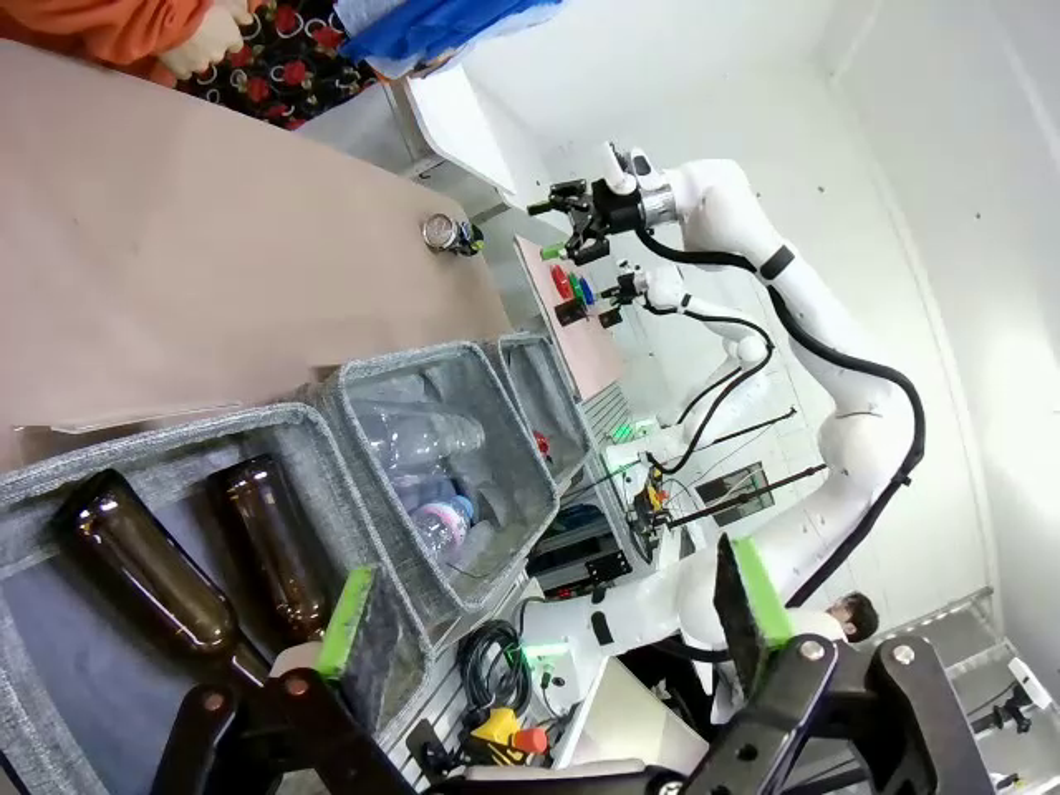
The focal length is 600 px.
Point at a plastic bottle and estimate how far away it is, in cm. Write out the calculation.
Position in the image: (443, 522)
Endpoints: (436, 502), (458, 545)
Size in pixels = sqrt((458 - 436)^2 + (545 - 502)^2) = 48 px
True size ≈ 4.6 cm
Depth = focal length * true size / size in pixels = 600 * 4.6 / 48 = 57.5 cm
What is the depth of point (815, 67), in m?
2.895
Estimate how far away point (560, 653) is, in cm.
93.5
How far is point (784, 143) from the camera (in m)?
3.006
